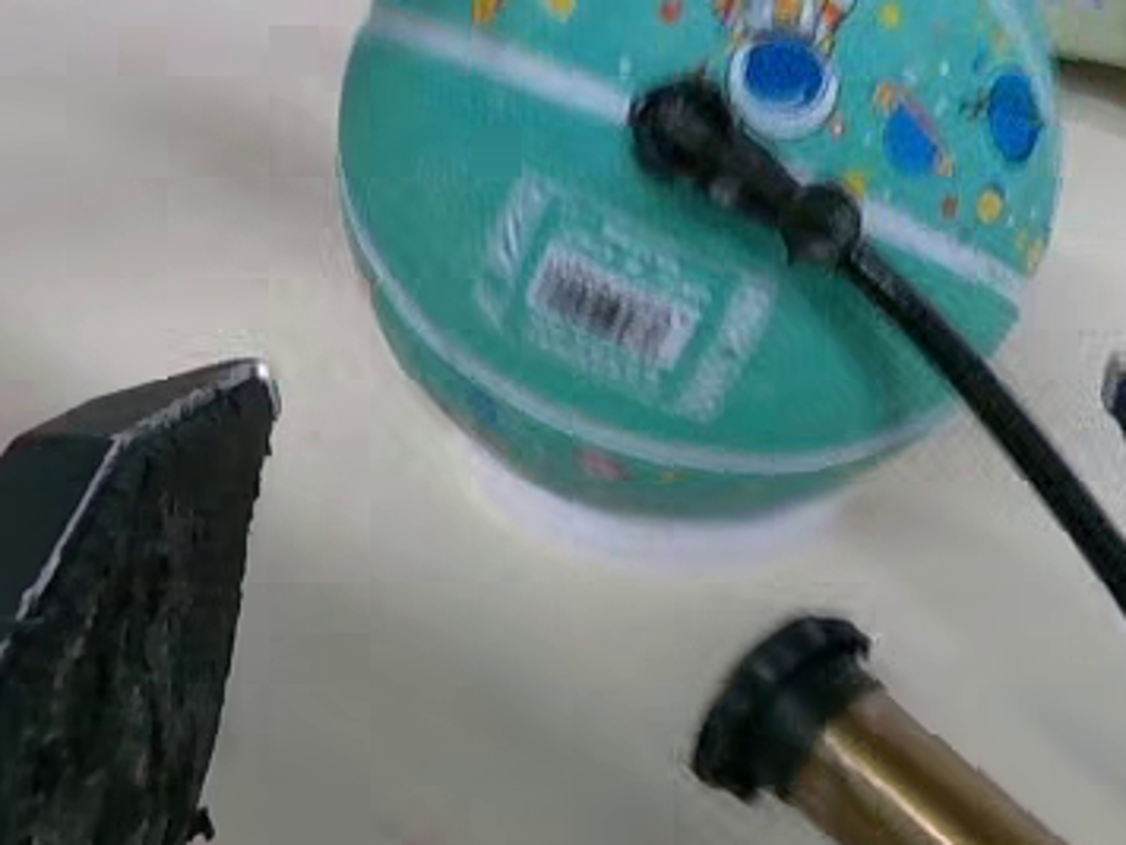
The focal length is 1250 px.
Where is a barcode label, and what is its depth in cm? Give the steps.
Pixel: (589, 299)
Edges: (538, 271), (685, 345)
Apparent size = sqrt((685 - 538)**2 + (345 - 271)**2) = 165 px
True size ~ 3.2 cm
Distance from the camera = focal length * true size / apparent size = 1250 * 3.2 / 165 = 24.2 cm
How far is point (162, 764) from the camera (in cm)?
7.7
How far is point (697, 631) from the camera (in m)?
0.28
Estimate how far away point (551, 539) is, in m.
0.30
